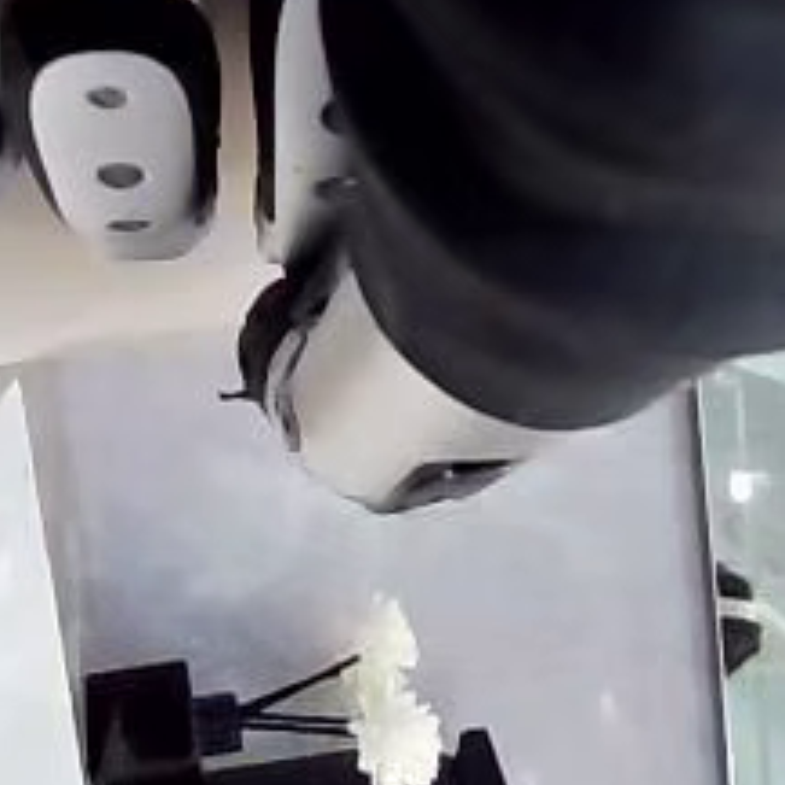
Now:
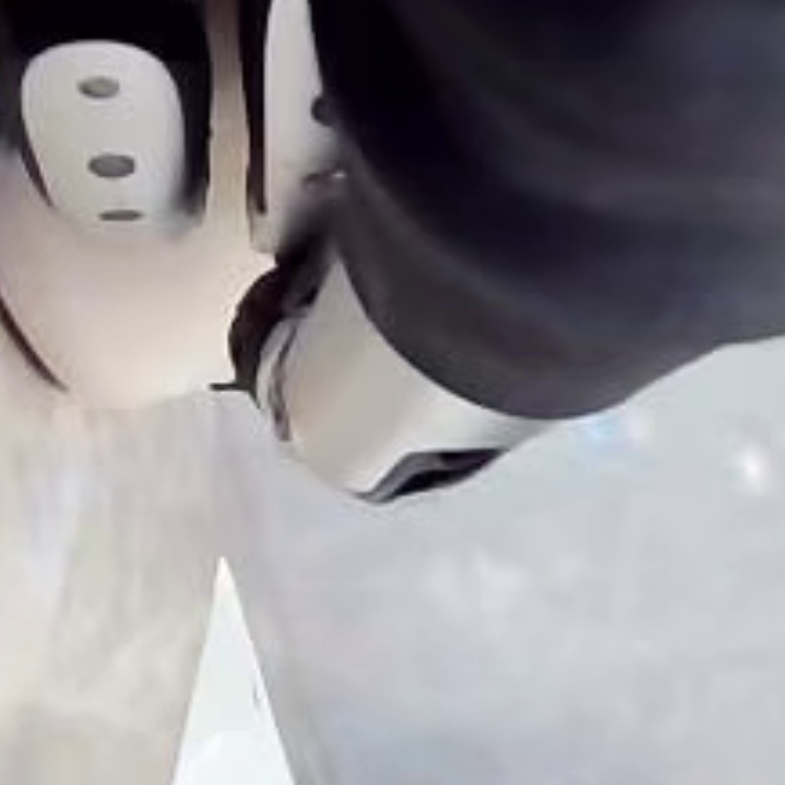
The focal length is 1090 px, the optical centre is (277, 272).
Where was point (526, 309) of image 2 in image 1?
on the gripper
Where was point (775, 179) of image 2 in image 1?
on the gripper
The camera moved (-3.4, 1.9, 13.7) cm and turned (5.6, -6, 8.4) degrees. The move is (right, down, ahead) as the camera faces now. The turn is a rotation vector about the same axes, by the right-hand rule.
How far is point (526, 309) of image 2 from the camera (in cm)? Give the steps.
Same point in image 1: it moves with the camera, so can't triangulate
Estimated depth ≈ 7.7 cm
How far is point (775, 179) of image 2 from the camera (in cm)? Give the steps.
Same point in image 1: it moves with the camera, so can't triangulate
Estimated depth ≈ 6.8 cm
